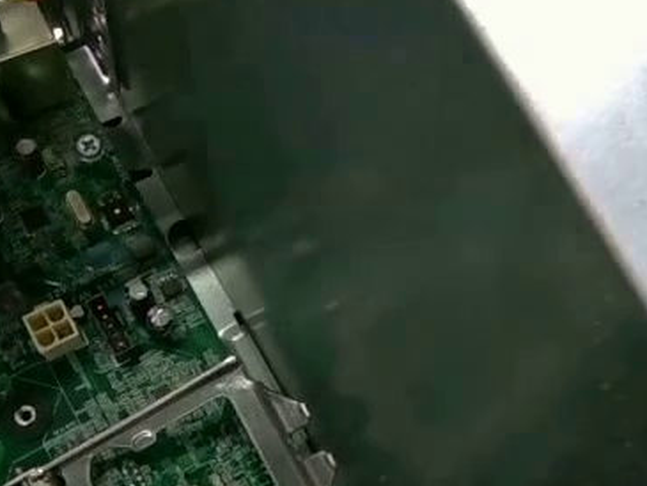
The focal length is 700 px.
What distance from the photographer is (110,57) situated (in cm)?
18.5

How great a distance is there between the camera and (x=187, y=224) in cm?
19.6

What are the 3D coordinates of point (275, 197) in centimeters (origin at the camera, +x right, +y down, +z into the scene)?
(-0.8, -0.7, 11.6)

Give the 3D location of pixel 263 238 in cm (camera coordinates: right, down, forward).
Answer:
(-1.1, -0.1, 13.6)

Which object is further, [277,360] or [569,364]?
[277,360]

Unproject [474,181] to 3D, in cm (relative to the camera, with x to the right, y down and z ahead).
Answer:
(1.3, -0.5, 6.2)

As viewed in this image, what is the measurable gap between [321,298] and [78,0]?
0.343ft

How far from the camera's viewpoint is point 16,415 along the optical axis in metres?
0.166

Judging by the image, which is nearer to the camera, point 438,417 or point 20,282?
point 438,417

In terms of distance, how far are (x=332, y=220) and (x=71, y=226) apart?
0.109 metres

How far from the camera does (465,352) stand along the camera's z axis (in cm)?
7.8

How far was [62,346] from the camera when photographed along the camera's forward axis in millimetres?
166

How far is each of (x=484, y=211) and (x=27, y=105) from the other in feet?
0.497

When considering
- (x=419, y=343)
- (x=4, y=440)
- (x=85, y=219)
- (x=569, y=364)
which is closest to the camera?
(x=569, y=364)

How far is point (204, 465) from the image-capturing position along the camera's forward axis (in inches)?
6.74

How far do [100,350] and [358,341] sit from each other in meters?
0.089

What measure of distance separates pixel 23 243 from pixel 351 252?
0.378ft

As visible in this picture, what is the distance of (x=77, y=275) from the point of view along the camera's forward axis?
180 mm

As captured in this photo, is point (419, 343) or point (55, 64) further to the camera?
point (55, 64)

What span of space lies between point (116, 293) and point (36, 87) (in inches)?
2.14

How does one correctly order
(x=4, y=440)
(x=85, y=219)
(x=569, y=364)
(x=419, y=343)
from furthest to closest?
1. (x=85, y=219)
2. (x=4, y=440)
3. (x=419, y=343)
4. (x=569, y=364)

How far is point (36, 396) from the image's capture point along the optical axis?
16.8 centimetres

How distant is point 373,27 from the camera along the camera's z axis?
6.5 centimetres
